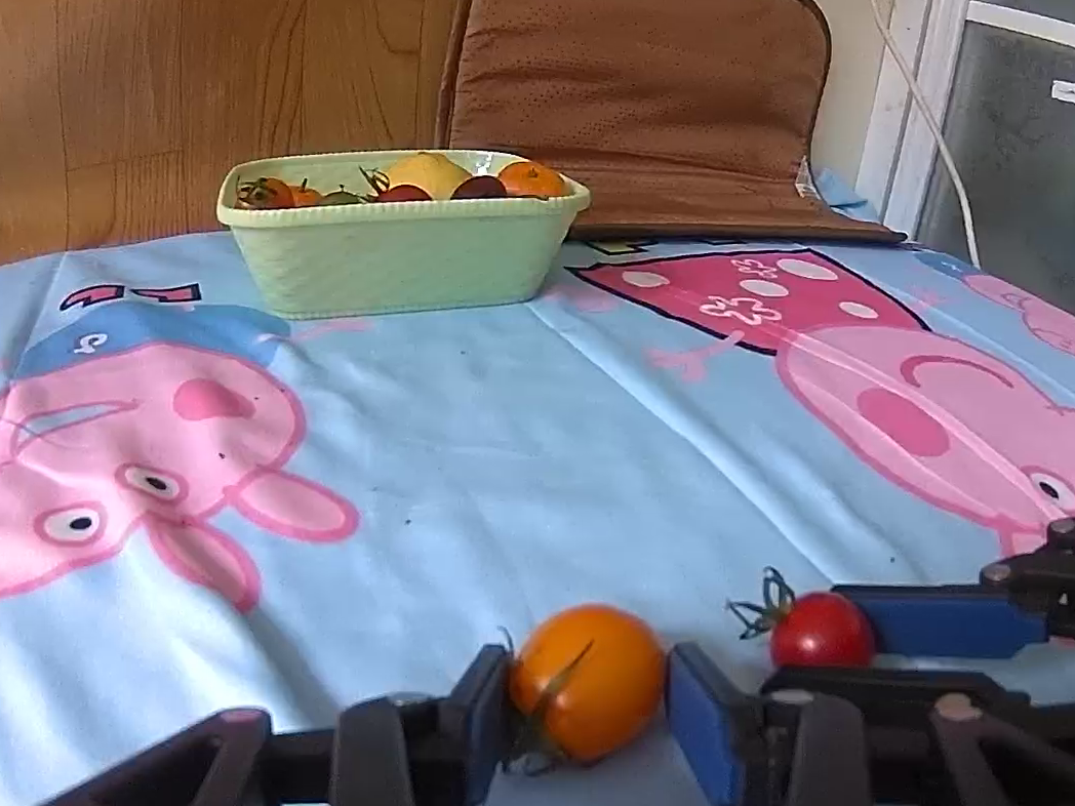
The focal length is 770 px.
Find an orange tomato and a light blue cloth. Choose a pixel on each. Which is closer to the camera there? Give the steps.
Orange tomato: pixel (590, 676), depth: about 14.6 cm
Light blue cloth: pixel (561, 449), depth: about 24.6 cm
Comparison: 14.6 < 24.6
Closer: orange tomato
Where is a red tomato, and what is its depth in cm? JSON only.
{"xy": [818, 630], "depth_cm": 16.7}
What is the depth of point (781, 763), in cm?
10.7
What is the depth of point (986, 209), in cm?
66.6
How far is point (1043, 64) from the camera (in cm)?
54.9
